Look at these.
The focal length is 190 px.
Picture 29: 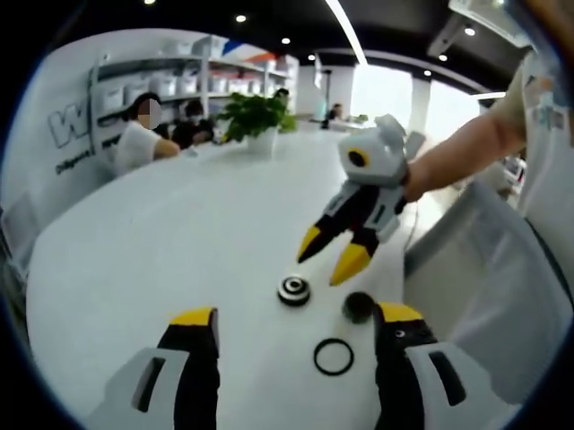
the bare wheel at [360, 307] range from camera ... 20.0 cm
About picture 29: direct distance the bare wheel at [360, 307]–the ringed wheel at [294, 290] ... 8.3 cm
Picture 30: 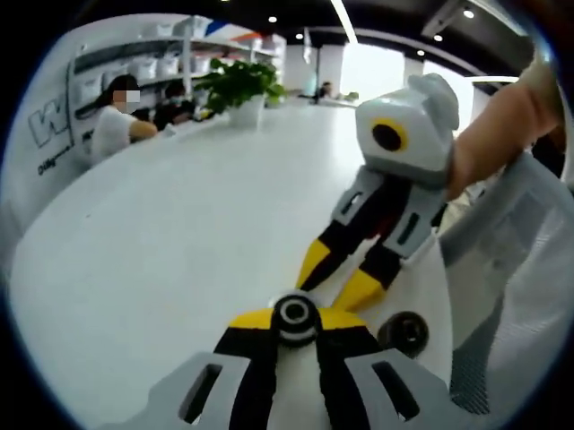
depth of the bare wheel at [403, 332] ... 10.3 cm
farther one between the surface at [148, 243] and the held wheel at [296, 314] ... the surface at [148, 243]
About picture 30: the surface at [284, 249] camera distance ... 19.5 cm
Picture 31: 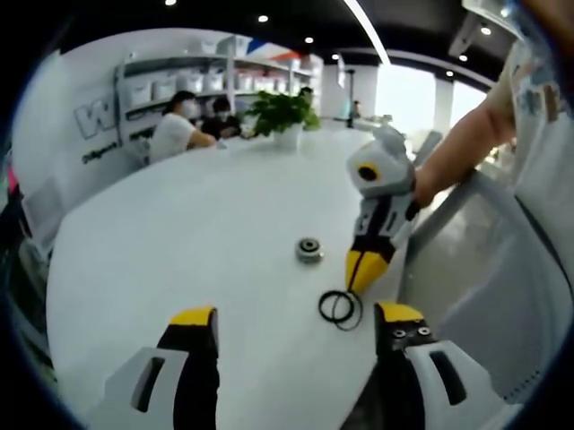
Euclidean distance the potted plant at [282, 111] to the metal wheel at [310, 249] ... 72.3 cm
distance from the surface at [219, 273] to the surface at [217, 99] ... 200.5 cm
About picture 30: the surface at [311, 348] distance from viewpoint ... 11.7 cm
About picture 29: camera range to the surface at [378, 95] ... 394.2 cm
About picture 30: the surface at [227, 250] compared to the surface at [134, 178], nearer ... the surface at [227, 250]
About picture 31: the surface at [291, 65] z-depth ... 272.9 cm
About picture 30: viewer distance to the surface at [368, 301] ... 11.2 cm
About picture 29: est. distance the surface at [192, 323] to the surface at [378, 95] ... 565.1 cm
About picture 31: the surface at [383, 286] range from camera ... 24.2 cm
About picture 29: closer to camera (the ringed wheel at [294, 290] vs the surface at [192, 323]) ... the surface at [192, 323]
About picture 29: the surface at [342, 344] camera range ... 18.0 cm
